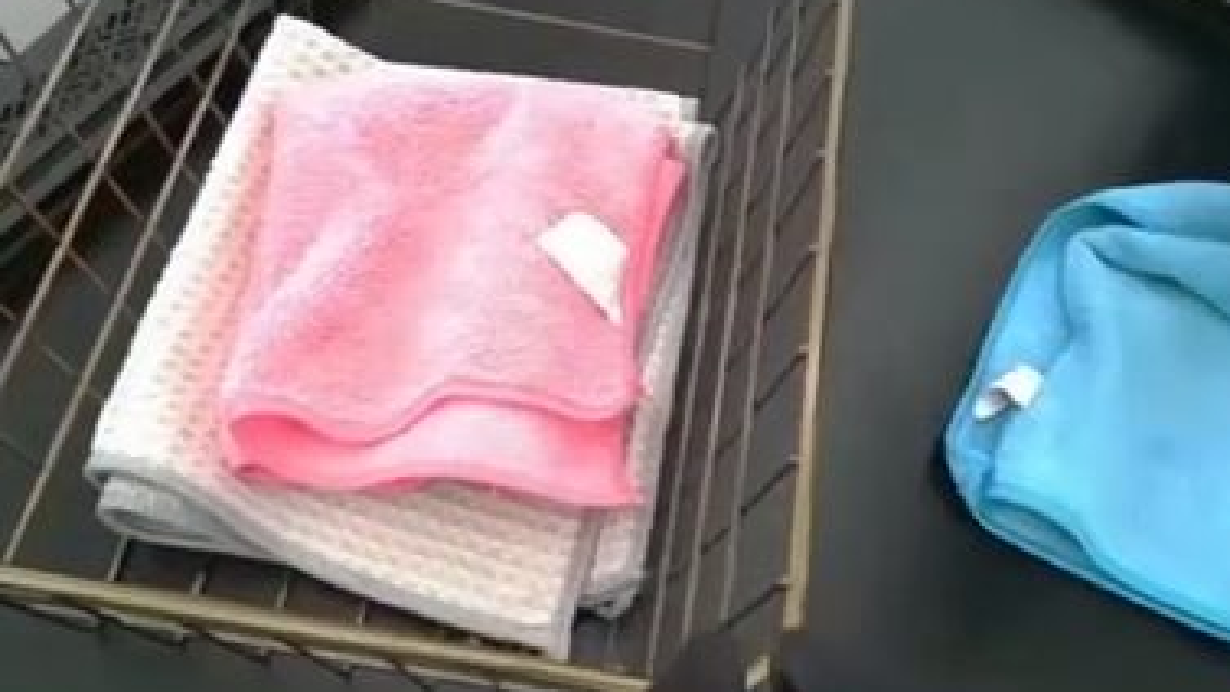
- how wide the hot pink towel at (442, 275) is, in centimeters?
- ~12.4 cm
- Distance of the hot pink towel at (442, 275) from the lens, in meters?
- ~0.327 m
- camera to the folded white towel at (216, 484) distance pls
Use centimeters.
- ~30.6 cm
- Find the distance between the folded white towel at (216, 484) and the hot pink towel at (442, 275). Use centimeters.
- ~9.2 cm
